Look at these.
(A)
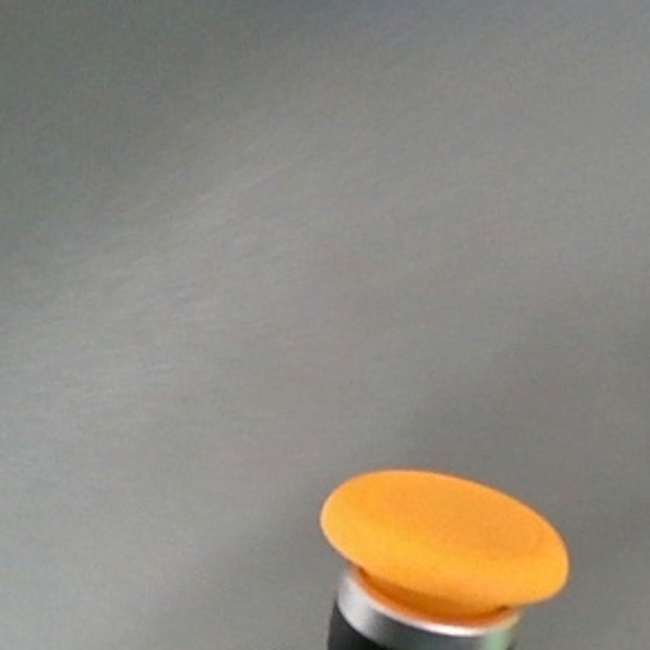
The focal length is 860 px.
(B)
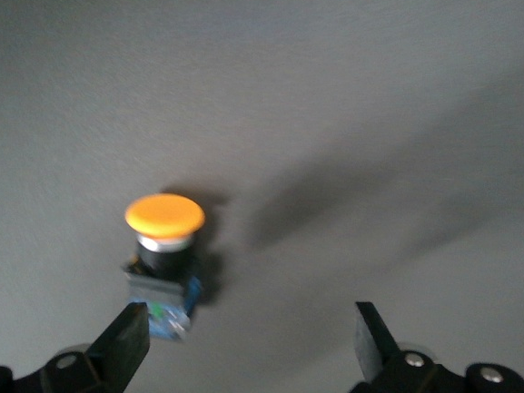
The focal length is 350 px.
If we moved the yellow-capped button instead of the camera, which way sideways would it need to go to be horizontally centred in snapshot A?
left
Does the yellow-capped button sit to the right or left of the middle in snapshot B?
left
